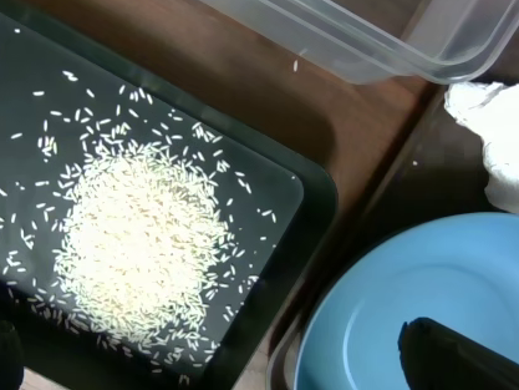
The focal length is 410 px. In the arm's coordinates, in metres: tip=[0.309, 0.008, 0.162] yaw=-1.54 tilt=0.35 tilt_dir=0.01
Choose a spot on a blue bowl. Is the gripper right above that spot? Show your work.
Blue bowl: pixel (494, 273)
Going straight down, the gripper lands at: (205, 222)
Error right in the picture ≈ 0.187 m
Error up in the picture ≈ -0.031 m
Picture right, in the arm's axes = (cos(yaw), sin(yaw)) = (cos(-1.54), sin(-1.54)) = (0.031, -1.000)
Picture up, in the arm's axes = (-sin(yaw), cos(yaw)) = (1.000, 0.031)
Move = error right * picture right + error up * picture up = 0.187 * (0.031, -1.000) + (-0.031) * (1.000, 0.031) = (-0.025, -0.188) m
Goal = tip + move = (0.309, 0.008) + (-0.025, -0.188) = (0.284, -0.180) m
Distance to move = sqrt((-0.025)^2 + (-0.188)^2) = 0.190 m
Lined up (within 0.02 m)? 0.190 >= 0.02, so no
